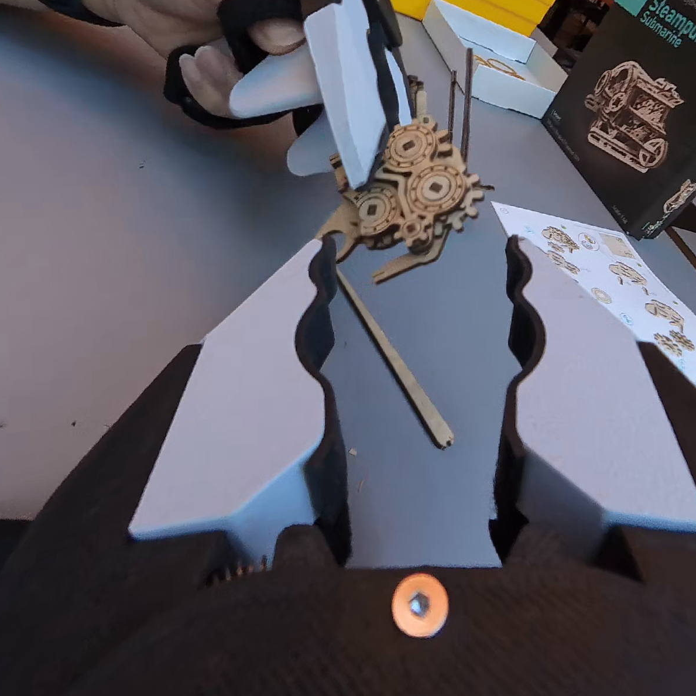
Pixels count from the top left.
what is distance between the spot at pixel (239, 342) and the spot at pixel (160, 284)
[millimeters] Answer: 122 mm
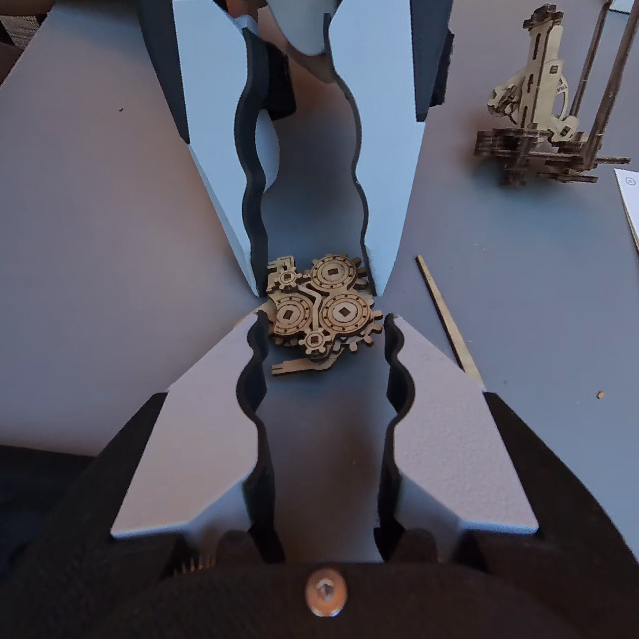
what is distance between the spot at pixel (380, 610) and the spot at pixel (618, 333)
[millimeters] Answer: 202 mm
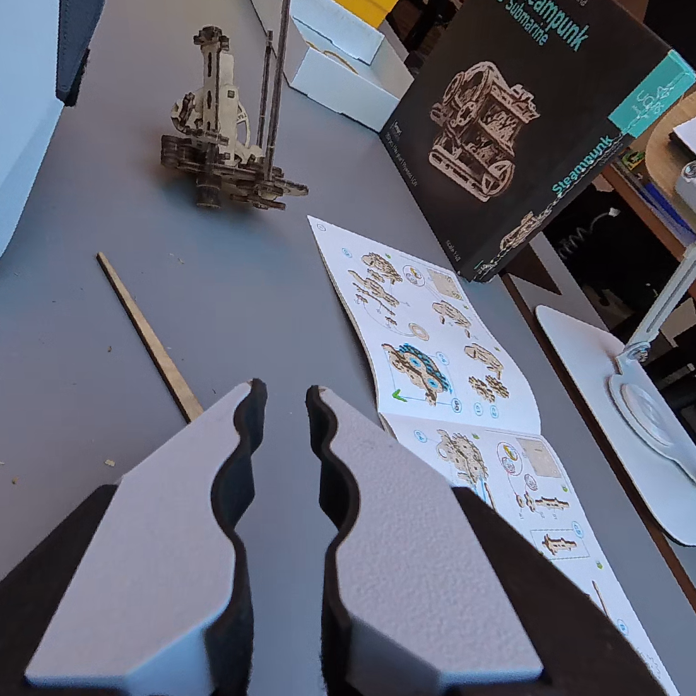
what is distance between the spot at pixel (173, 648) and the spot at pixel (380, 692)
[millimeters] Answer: 30 mm
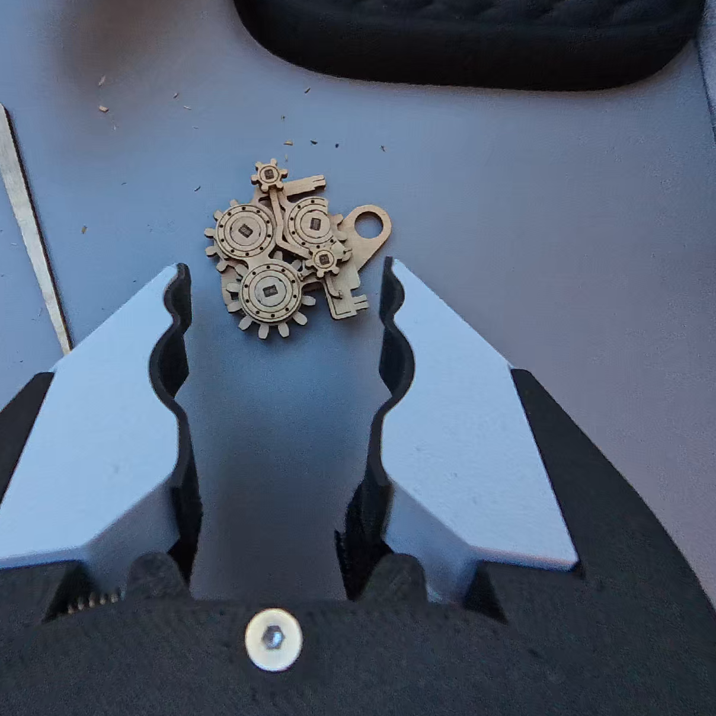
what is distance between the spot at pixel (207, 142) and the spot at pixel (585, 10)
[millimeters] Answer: 145 mm
